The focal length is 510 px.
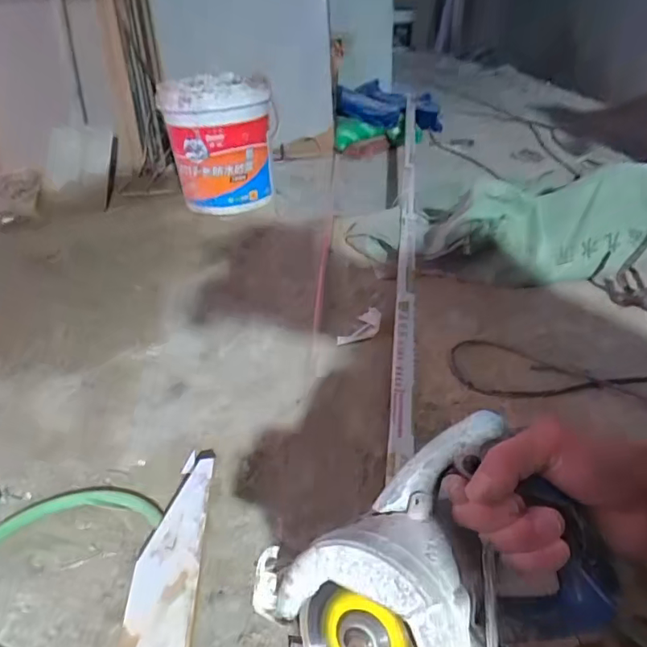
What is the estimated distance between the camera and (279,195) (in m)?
1.549

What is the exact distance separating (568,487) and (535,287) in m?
0.786

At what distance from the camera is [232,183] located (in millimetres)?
1454

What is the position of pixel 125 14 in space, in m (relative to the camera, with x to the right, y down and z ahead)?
(-0.729, -1.135, 1.862)

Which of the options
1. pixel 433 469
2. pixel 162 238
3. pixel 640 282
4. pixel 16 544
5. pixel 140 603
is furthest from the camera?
pixel 162 238

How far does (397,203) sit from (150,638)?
1.026 m

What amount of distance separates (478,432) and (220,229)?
1283 millimetres

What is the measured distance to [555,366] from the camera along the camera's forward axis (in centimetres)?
81.9

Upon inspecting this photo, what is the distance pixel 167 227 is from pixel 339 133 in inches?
34.10

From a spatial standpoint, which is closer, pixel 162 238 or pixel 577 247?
pixel 577 247

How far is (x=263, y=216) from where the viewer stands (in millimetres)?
1465

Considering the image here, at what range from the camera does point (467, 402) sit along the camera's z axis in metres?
0.761

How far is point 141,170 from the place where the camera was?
1967 mm

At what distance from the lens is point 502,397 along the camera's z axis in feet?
2.496

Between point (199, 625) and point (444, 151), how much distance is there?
1.701 m

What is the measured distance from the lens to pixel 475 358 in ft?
2.770

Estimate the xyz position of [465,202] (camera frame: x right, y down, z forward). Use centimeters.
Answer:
(27.0, -23.1, 96.4)

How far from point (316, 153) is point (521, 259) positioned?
1.153 metres

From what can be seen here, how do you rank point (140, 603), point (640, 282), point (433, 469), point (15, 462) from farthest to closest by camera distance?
point (640, 282), point (15, 462), point (140, 603), point (433, 469)

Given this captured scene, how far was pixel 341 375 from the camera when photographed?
799 millimetres

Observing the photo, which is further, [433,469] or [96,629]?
[96,629]

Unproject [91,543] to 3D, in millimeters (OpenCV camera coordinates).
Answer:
(-277, 262, 603)

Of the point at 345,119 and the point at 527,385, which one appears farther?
the point at 345,119
